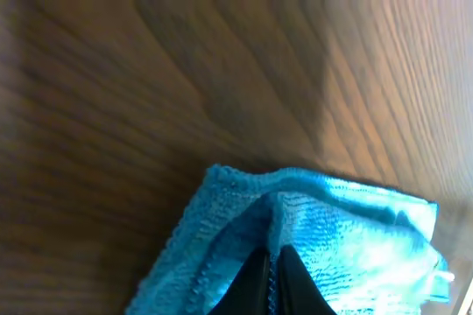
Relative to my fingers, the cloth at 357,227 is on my right.
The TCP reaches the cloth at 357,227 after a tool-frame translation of 1.7 inches right, 0.8 inches down and 1.6 inches forward.
